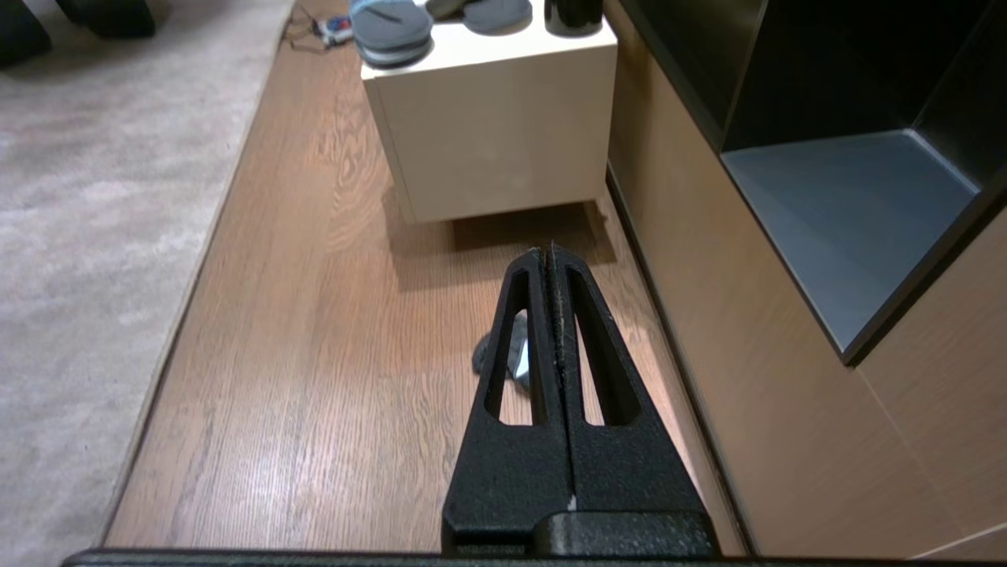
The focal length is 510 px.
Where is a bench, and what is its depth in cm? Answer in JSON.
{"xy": [488, 134], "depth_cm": 81.3}
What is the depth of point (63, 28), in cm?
187.9
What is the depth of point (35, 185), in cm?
127.4
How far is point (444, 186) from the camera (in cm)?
87.8
